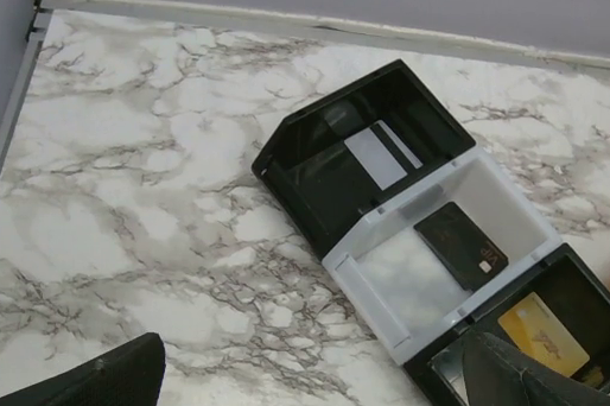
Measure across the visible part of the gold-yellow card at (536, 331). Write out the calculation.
Real size ≈ 8.3 cm
Opposite edges: (515, 307), (572, 373)
Size in pixels = √((572 - 515)² + (373 - 307)²) = 87 px
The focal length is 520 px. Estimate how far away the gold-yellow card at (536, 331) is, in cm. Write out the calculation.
Depth = focal length · real size / size in pixels = 520 · 8.3 / 87 = 49.6 cm
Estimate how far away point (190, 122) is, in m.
0.55
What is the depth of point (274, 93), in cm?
57.7
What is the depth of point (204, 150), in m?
0.54
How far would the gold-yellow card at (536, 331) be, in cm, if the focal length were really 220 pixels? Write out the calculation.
Depth = focal length · real size / size in pixels = 220 · 8.3 / 87 = 21.0 cm
